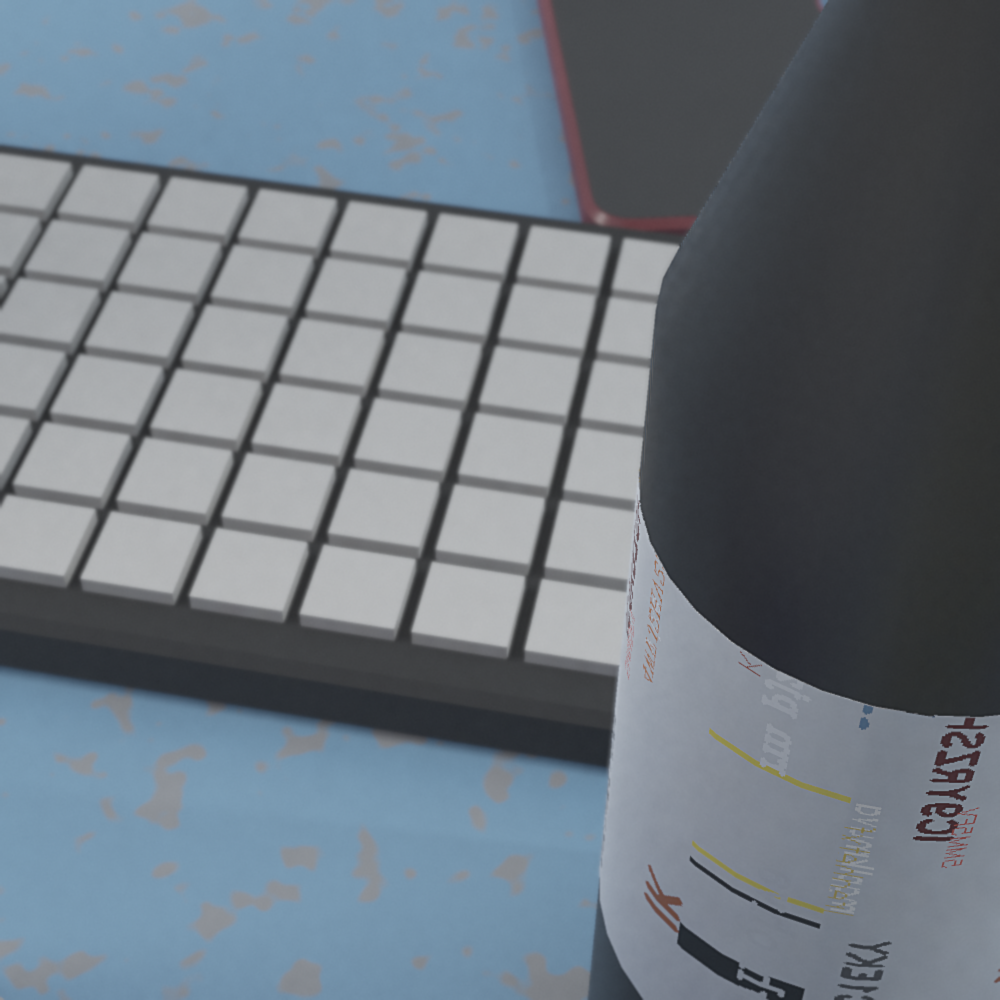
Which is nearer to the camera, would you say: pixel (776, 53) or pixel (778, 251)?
pixel (778, 251)

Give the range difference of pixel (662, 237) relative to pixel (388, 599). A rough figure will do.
~75 mm

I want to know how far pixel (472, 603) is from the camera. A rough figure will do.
~336 mm

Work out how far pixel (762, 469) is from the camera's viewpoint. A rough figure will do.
~185 mm

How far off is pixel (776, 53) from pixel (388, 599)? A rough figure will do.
~199 mm

